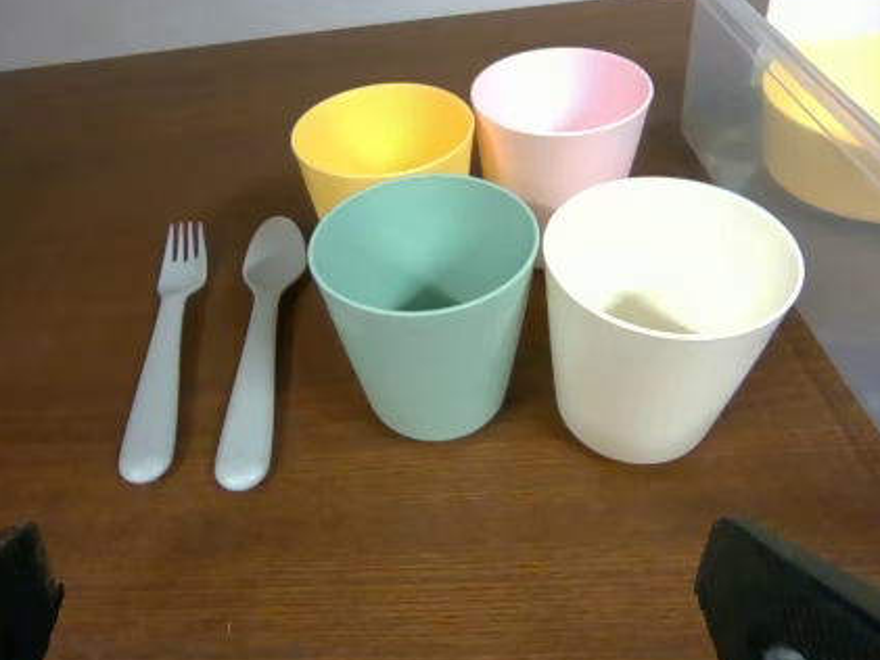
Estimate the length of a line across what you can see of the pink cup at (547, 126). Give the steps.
Actual size: about 8.0 cm
Endpoints: (483, 167), (640, 69)
Size in the image = sqrt((640 - 483)^2 + (167 - 69)^2) = 185 px
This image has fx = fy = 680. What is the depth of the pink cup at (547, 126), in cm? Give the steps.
Depth = focal length * actual size / size in the image = 680 * 8.0 / 185 = 29.4 cm
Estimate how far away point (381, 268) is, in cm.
27.5
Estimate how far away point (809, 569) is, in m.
0.075
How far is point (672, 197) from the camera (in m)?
0.236
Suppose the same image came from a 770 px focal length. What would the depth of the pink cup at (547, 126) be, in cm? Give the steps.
Depth = focal length * actual size / size in the image = 770 * 8.0 / 185 = 33.3 cm
